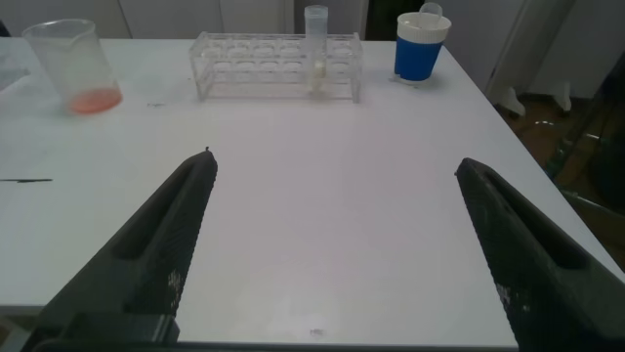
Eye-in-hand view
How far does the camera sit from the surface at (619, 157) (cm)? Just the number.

124.2

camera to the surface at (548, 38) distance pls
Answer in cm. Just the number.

157.6

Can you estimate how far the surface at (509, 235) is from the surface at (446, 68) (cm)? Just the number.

54.4

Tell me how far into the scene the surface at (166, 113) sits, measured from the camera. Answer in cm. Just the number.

44.5

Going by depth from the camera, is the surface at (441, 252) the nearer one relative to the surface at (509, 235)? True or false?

False.

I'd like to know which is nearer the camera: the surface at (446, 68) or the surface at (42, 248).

surface at (42, 248)

